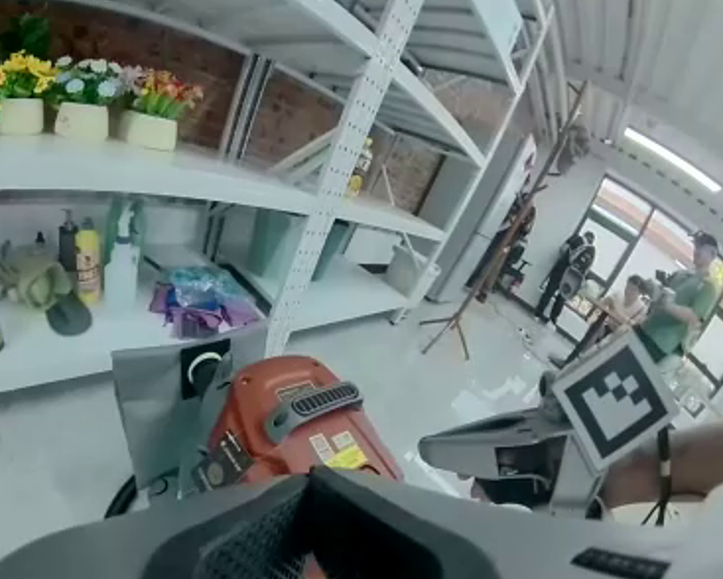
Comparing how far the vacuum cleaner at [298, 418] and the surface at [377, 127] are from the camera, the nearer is the vacuum cleaner at [298, 418].
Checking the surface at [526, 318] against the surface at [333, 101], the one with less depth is the surface at [333, 101].
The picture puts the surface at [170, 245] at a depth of 105 cm.
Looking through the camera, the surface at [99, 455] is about 45 cm away.
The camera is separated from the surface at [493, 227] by 245 cm.
